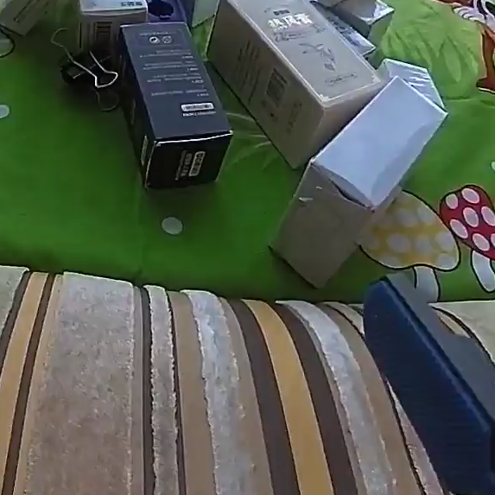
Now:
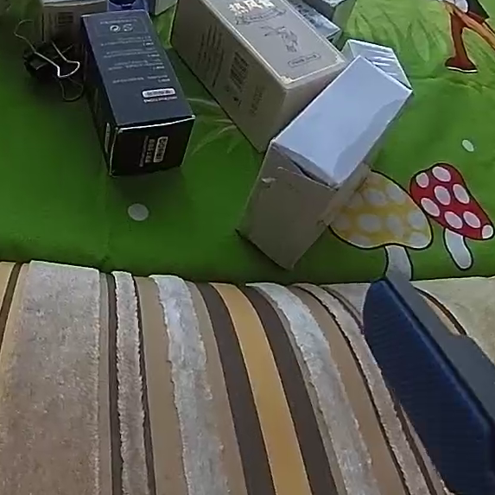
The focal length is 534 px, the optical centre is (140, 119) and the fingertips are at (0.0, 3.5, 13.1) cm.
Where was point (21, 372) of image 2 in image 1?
[55, 386]
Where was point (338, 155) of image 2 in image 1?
[376, 176]
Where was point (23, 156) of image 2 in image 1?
[59, 166]
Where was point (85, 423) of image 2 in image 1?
[118, 438]
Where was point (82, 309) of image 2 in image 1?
[117, 323]
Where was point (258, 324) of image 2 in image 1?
[290, 343]
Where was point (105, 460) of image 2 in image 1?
[138, 475]
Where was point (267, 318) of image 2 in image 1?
[299, 337]
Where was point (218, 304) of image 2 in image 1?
[251, 321]
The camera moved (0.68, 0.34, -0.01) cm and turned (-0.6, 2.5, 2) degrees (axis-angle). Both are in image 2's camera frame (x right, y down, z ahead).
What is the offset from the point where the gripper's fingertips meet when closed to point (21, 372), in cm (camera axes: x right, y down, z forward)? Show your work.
In image 1: (55, 386)
Lens distortion: too large to triangulate
Depth ~ 14.2 cm
Right of the camera ~ -3.5 cm
Down from the camera ~ 7.5 cm
Offset = (right, down, depth) - fingertips = (-3.5, 7.5, 14.2) - (0.0, 3.5, 13.1) = (-3.5, 4.0, 1.1) cm
Between the fingers? no
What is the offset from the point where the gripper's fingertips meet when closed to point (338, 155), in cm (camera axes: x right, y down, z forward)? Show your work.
In image 1: (376, 176)
Lens distortion: too large to triangulate
Depth ~ 20.5 cm
Right of the camera ~ 8.0 cm
Down from the camera ~ 1.4 cm
Offset = (right, down, depth) - fingertips = (8.0, 1.4, 20.5) - (0.0, 3.5, 13.1) = (8.0, -2.1, 7.4) cm
Between the fingers? no
